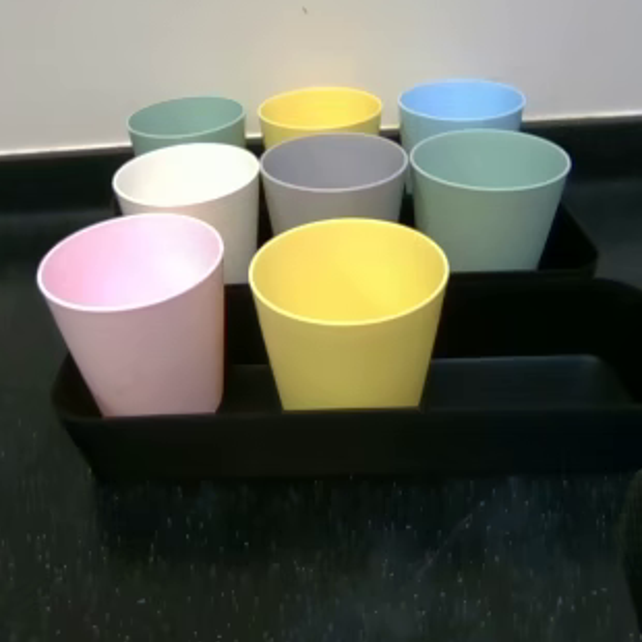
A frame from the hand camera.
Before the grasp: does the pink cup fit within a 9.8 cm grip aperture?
Yes.
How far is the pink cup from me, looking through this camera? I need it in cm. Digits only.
24.2
